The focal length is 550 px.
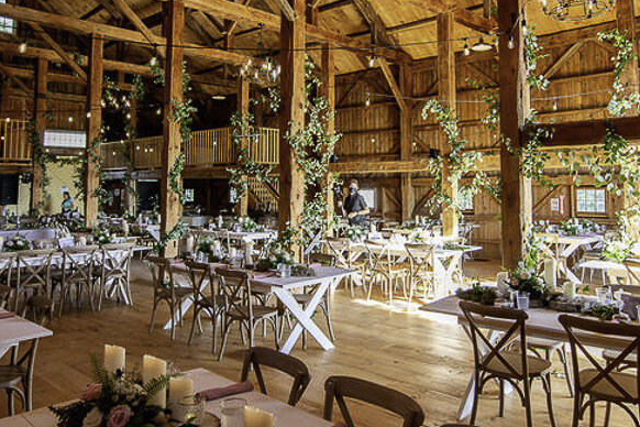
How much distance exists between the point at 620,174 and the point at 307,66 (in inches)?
205

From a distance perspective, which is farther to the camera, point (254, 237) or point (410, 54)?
point (410, 54)

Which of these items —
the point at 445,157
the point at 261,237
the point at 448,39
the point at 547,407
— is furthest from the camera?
the point at 261,237

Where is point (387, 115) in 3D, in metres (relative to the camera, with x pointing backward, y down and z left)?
(-14.45, -2.69, -1.83)

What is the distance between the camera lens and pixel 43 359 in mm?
5373

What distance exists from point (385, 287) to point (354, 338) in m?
3.29

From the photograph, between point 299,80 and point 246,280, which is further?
point 299,80

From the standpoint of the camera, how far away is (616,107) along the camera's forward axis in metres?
5.61

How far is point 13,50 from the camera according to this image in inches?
466

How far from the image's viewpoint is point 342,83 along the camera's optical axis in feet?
49.8

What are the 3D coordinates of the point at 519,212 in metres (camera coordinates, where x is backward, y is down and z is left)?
(-5.03, -0.03, -1.84)

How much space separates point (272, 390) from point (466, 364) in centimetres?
186

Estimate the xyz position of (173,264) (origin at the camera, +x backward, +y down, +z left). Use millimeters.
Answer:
(-6532, 563, 1709)

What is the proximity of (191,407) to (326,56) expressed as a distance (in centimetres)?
923

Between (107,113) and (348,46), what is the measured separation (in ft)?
39.0

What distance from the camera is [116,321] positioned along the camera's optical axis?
695cm

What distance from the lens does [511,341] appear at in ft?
14.3

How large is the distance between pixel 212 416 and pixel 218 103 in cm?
1648

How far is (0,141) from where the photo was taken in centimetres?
1161

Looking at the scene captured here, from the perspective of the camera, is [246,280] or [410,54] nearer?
[246,280]

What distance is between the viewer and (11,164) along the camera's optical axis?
1181cm

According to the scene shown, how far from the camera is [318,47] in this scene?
9094 mm

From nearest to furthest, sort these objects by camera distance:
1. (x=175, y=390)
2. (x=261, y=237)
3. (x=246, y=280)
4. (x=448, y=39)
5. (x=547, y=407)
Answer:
(x=175, y=390), (x=547, y=407), (x=246, y=280), (x=448, y=39), (x=261, y=237)
